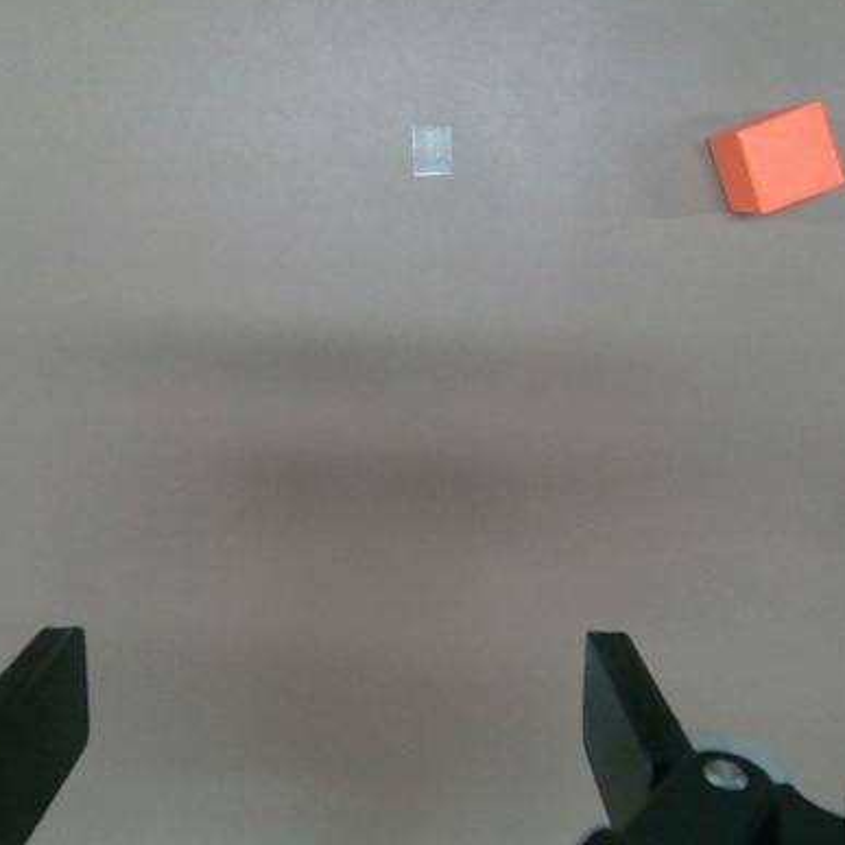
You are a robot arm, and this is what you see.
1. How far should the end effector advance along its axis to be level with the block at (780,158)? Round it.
12 in
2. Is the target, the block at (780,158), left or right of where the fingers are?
right
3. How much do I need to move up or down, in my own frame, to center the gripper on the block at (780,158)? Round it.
5 in up
